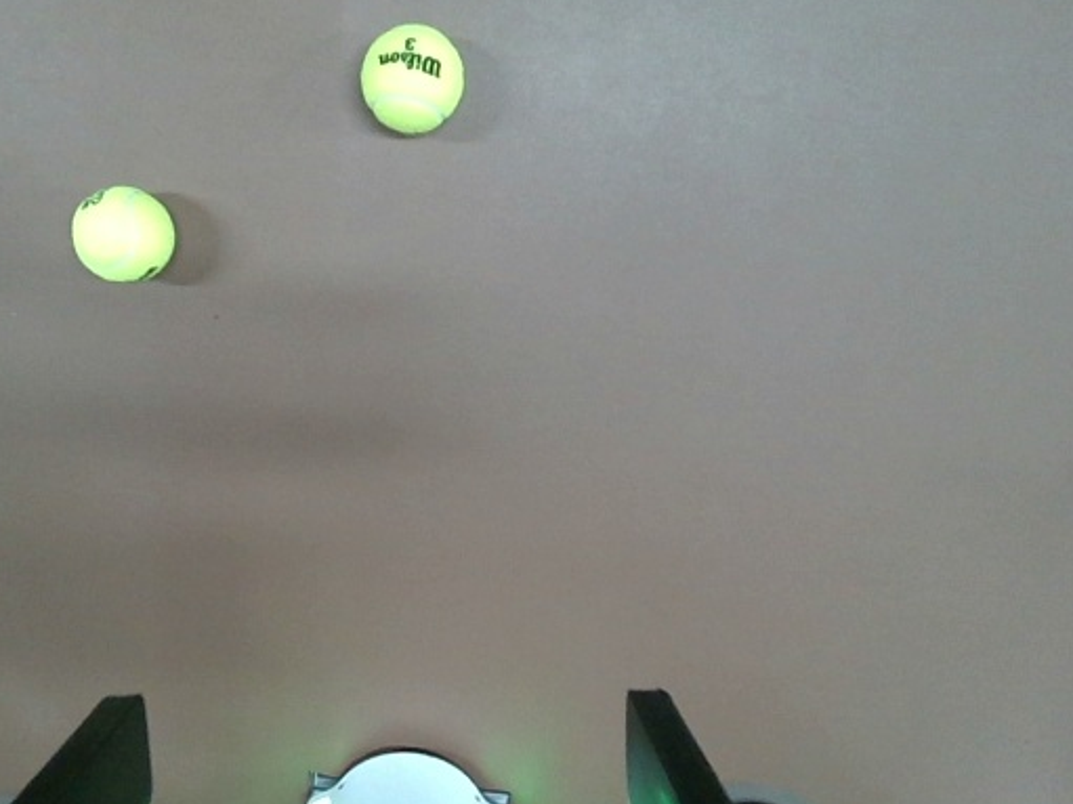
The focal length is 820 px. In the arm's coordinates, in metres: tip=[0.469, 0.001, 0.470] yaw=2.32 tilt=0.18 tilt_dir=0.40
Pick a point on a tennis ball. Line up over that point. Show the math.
Tennis ball: pixel (410, 66)
Where the gripper would land: (459, 313)
Error right in the image ≈ -0.029 m
Error up in the image ≈ 0.168 m
Image right, in the arm's axes = (cos(yaw), sin(yaw)) = (cos(2.32), sin(2.32)) = (-0.681, 0.732)
Image up, in the arm's axes = (-sin(yaw), cos(yaw)) = (-0.732, -0.681)
Move = error right · image right + error up · image up = -0.029 · (-0.681, 0.732) + 0.168 · (-0.732, -0.681) = (-0.103, -0.136) m
New position = tip + move = (0.469, 0.001) + (-0.103, -0.136) = (0.366, -0.135) m
Length of the move = √((-0.103)² + (-0.136)²) = 0.171 m
Lined up before moving (within 0.02 m)? 0.171 ≥ 0.02, so no
